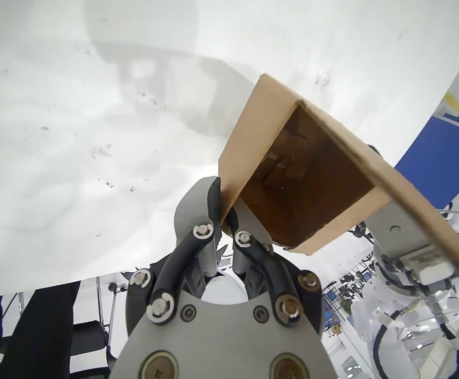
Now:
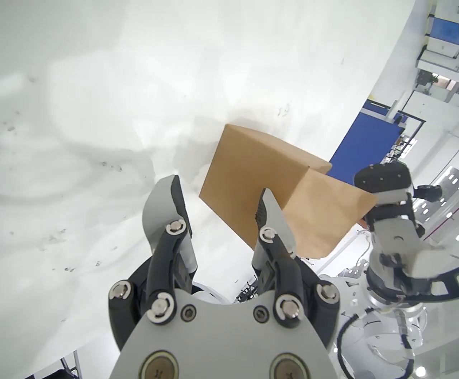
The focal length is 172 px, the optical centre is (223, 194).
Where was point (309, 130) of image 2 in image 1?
[360, 113]
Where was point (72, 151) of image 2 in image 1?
[124, 78]
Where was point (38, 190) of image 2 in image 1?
[98, 104]
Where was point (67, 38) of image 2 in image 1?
out of view
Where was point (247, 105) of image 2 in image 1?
[278, 65]
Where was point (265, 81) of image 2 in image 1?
[297, 43]
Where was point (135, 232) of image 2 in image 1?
[164, 170]
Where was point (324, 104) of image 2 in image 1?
[380, 84]
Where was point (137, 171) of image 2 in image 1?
[169, 109]
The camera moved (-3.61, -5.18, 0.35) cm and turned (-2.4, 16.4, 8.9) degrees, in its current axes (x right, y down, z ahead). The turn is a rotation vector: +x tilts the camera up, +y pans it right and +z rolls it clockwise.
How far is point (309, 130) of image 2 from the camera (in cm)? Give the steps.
In image 1: (360, 113)
Lens distortion: too large to triangulate
Estimated depth ≈ 28.8 cm
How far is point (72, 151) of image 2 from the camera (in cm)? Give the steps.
In image 1: (124, 78)
Lens distortion: too large to triangulate
Estimated depth ≈ 8.6 cm
